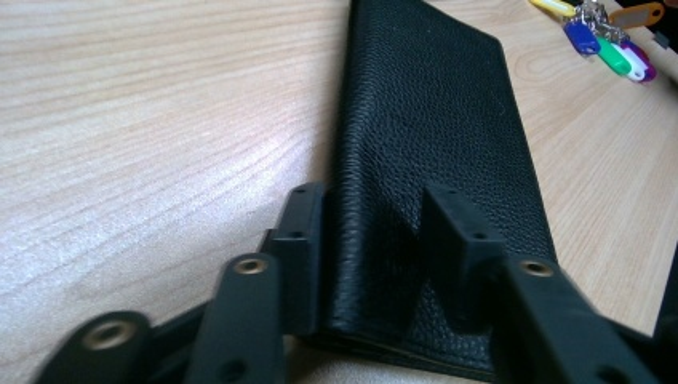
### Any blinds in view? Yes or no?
no

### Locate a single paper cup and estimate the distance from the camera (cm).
I can't answer that: there isn't a single paper cup in the photo.

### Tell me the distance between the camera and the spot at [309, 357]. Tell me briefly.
9 centimetres, roughly.

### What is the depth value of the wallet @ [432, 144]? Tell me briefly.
Its depth is about 14 centimetres.

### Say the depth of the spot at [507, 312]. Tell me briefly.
The depth is 6 centimetres.

